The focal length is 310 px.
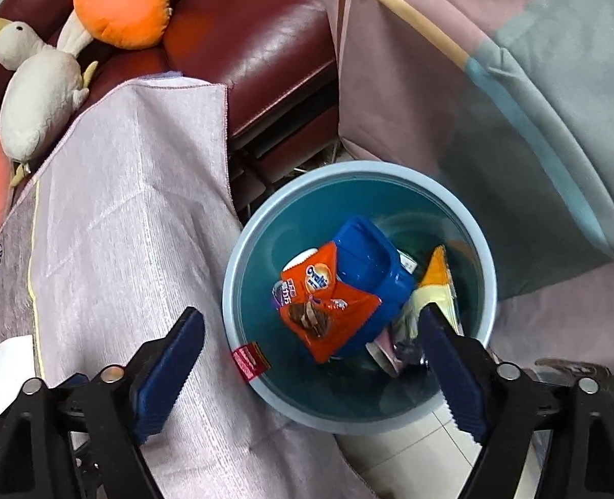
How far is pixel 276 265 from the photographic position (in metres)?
0.34

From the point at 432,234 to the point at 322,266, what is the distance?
116 mm

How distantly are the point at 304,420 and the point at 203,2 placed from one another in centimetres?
78.4

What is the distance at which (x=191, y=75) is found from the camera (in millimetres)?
431

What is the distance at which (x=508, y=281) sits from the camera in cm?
24.5

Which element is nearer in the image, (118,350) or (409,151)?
(118,350)

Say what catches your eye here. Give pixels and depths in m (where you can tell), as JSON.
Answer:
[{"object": "small red label", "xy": [247, 360], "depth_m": 0.255}, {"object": "yellow-and-white packet", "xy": [438, 286], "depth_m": 0.274}, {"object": "bin", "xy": [489, 270], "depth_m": 0.210}, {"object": "blue plastic container", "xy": [372, 260]}]

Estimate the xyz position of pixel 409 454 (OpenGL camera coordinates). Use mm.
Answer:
(214, -442, -536)

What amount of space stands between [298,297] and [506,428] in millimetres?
255

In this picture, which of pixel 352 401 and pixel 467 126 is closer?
pixel 467 126

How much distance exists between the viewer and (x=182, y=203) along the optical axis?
0.30m

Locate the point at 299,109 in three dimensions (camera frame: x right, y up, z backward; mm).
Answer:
(-13, 248, -518)

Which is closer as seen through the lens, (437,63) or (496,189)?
(437,63)

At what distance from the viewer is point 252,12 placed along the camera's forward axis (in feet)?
1.40

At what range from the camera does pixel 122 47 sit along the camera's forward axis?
1.824ft

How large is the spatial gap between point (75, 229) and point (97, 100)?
40.8 centimetres

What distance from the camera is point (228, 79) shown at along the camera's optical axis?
16.33 inches

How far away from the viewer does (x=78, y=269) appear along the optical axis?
0.28 meters
